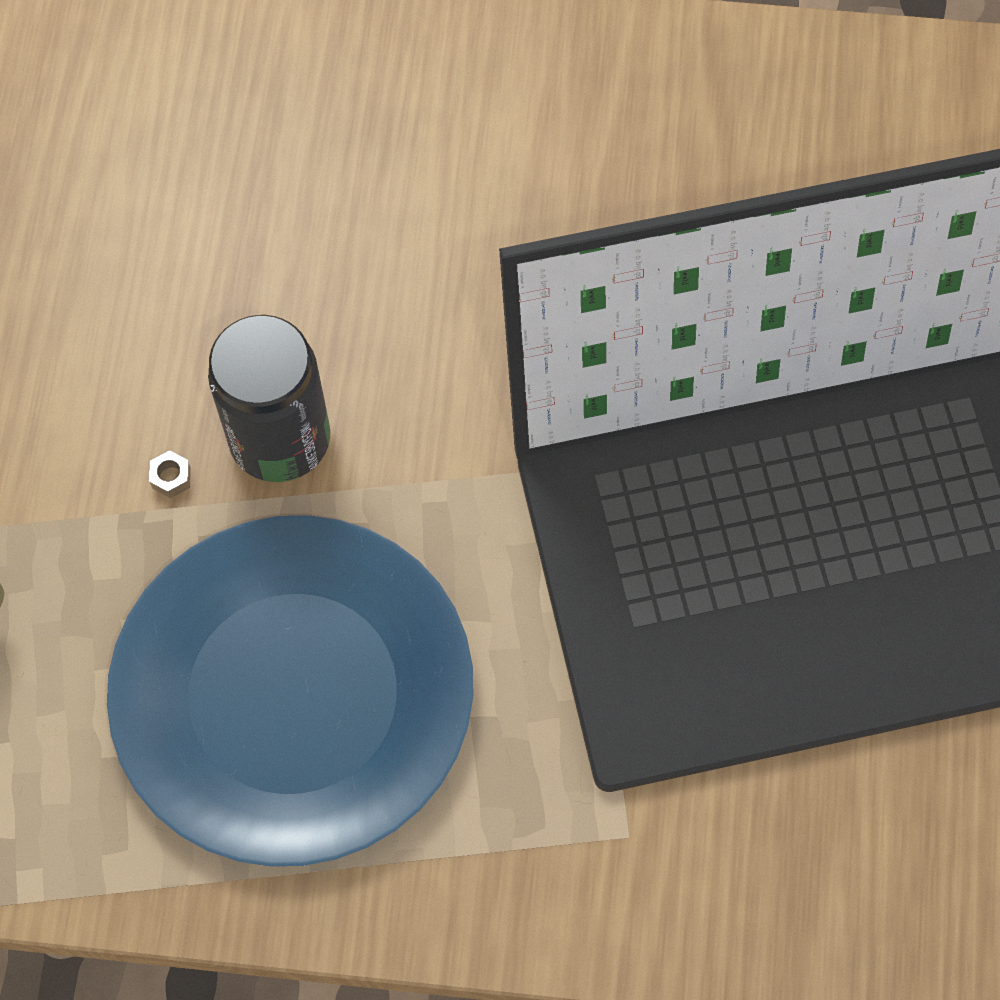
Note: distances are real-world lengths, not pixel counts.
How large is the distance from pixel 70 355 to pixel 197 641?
0.774 feet

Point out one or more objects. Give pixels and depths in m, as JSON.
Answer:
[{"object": "plate", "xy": [290, 690], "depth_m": 1.445}, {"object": "nut", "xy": [164, 464], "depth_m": 1.504}]

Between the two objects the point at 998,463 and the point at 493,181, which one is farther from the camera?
the point at 493,181

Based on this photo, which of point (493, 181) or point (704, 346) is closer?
point (704, 346)

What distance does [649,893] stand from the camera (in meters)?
1.40

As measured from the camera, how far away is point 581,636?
57.03 inches

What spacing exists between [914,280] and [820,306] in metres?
0.06

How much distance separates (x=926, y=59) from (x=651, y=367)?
37.2cm

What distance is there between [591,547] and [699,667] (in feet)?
0.36

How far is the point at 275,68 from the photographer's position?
1632 millimetres

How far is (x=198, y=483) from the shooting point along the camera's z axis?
1507 millimetres

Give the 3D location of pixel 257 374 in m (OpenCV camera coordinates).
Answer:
(-0.154, -0.080, 1.400)

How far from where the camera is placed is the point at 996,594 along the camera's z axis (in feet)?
4.78

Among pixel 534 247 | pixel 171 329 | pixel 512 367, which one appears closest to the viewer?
pixel 534 247

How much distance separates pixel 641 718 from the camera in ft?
4.68

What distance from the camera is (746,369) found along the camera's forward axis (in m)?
1.47

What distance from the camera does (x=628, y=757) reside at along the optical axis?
1.42 m

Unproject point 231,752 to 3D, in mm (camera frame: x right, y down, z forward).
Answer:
(-174, 163, 1430)
